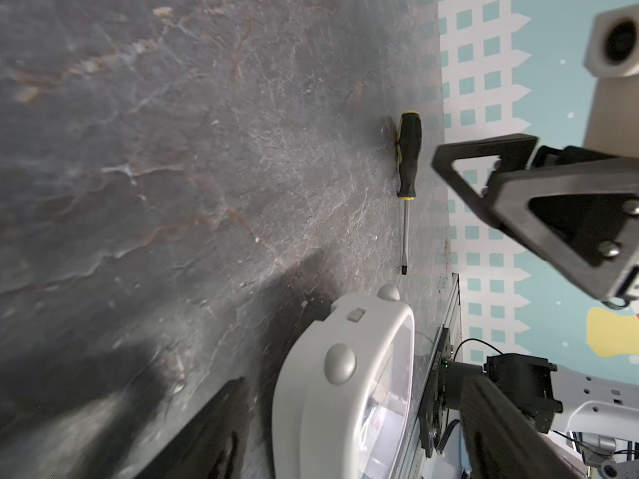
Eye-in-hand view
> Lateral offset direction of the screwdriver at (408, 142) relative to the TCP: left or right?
My answer: right.
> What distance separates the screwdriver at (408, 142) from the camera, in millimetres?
298mm, roughly.
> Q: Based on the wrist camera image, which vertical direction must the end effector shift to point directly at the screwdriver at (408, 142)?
Looks like up.
